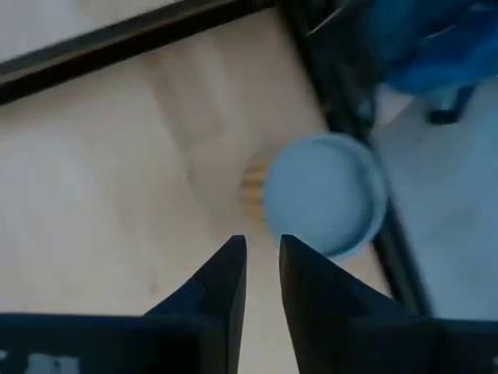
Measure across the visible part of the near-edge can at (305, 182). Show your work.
Real size ≈ 8.7 cm
Edges: (252, 161), (384, 215)
Size in the image = sqrt((384 - 252)^2 + (215 - 161)^2) = 143 px
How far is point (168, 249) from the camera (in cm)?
21.5
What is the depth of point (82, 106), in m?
0.203
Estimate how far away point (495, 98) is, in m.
0.254
